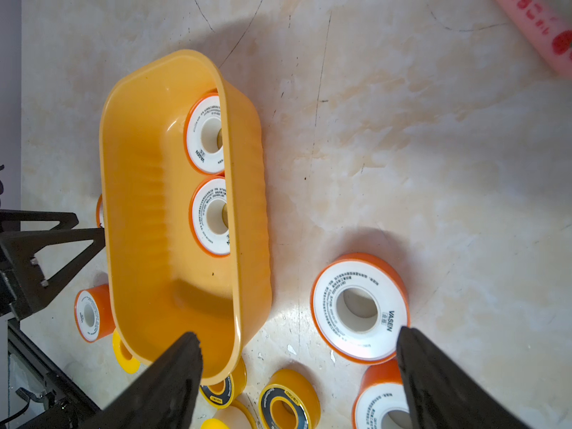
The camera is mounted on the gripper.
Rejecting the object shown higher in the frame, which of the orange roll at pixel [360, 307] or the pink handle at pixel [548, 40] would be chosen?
the orange roll
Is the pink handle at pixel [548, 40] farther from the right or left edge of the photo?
left
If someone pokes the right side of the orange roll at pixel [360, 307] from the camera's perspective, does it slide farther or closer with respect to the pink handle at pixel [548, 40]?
farther
